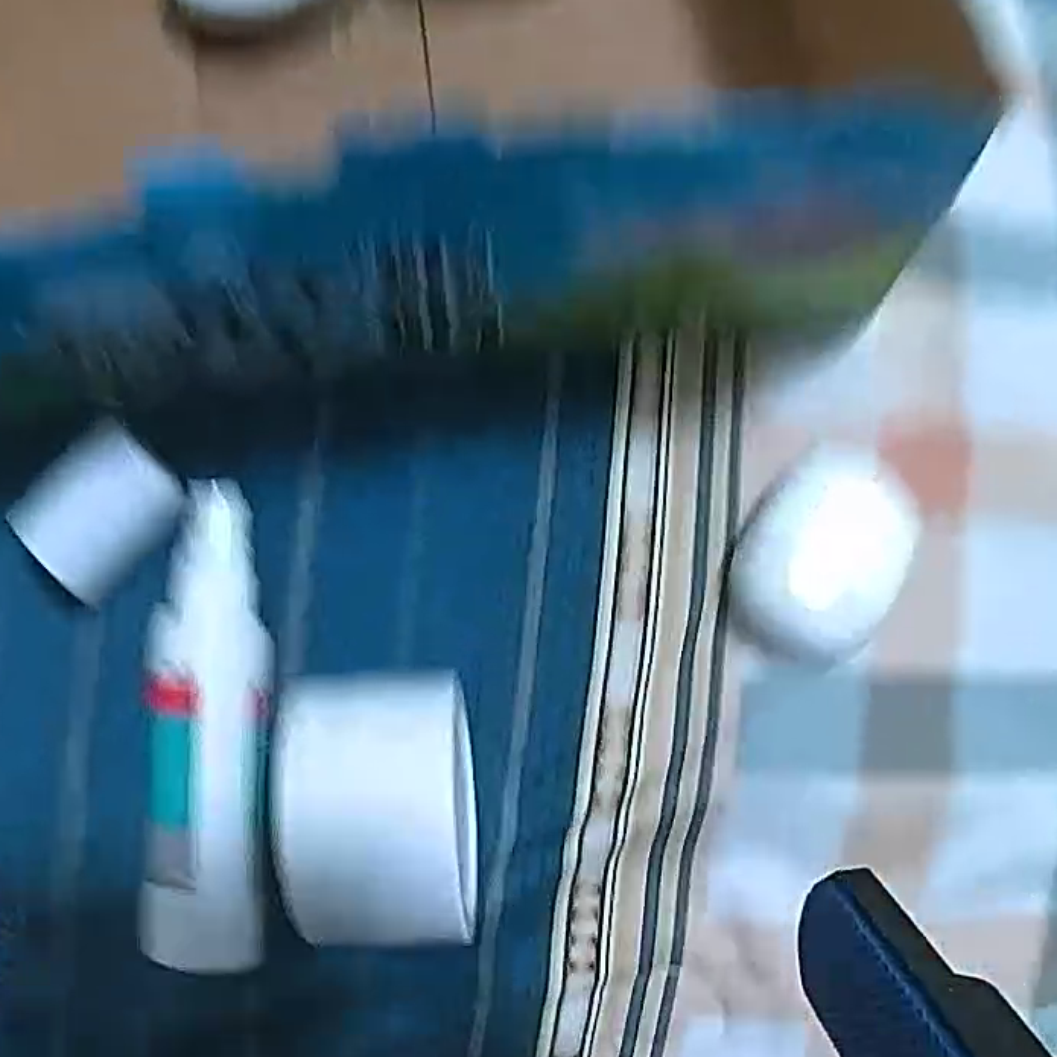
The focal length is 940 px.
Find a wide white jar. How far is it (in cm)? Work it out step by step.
Position in the image: (371, 808)
Edge pixels: (367, 675), (378, 947)
Apparent span = √((378 - 367)² + (947 - 675)²) = 272 px
Physical span ≈ 6.2 cm
Distance from the camera = focal length × physical span / apparent span = 940 × 6.2 / 272 = 21.4 cm
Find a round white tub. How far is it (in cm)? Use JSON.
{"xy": [823, 557], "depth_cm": 22.0}
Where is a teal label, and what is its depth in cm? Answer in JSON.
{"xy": [172, 767], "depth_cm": 22.4}
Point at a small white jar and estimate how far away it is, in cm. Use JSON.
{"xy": [93, 526], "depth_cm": 23.9}
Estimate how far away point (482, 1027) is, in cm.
22.6
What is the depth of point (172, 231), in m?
0.158
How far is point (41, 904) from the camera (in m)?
0.247
